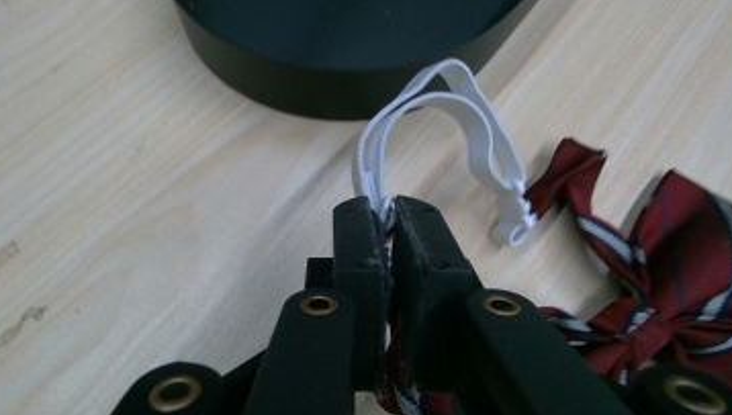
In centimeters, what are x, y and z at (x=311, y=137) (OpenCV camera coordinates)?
(-2.1, -2.7, 17.2)

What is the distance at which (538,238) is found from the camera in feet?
0.53

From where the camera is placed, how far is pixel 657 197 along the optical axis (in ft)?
0.52

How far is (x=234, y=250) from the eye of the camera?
153 millimetres

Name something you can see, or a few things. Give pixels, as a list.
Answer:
- dark red striped bow tie [696, 277]

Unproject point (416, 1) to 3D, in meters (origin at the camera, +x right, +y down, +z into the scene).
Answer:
(0.022, -0.093, 0.200)

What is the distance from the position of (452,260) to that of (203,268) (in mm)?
100

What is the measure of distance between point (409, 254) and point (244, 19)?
15.2 cm

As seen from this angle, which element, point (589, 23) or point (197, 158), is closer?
point (197, 158)

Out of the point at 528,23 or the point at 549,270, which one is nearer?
the point at 549,270

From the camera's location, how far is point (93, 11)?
0.638 ft

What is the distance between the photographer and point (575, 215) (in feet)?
0.52

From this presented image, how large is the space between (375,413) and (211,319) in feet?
0.20

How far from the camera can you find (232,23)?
191 millimetres

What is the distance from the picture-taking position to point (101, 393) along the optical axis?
133mm

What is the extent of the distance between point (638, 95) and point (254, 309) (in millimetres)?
174

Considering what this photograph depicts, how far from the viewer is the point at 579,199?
0.16 metres

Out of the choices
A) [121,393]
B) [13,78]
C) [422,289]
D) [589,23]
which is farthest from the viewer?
[589,23]
